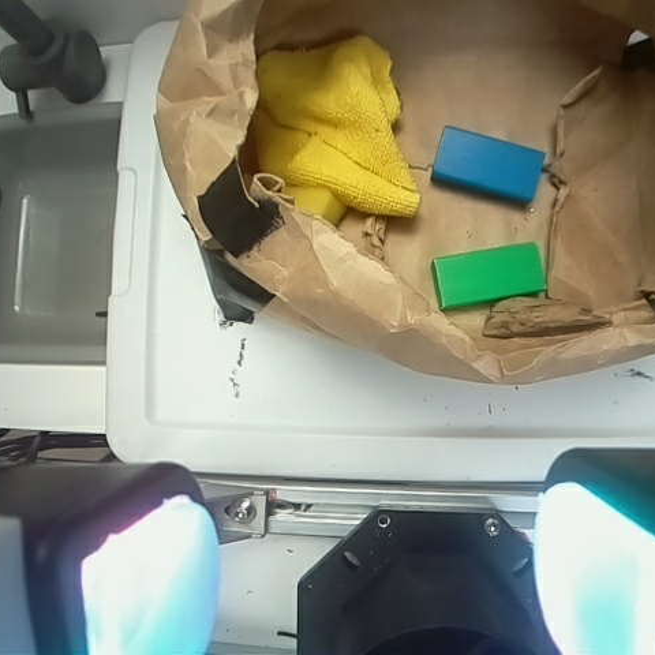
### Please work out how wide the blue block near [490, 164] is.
0.032 m.

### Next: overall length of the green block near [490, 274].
0.062 m.

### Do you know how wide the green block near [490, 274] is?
0.031 m.

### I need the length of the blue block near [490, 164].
0.060 m.

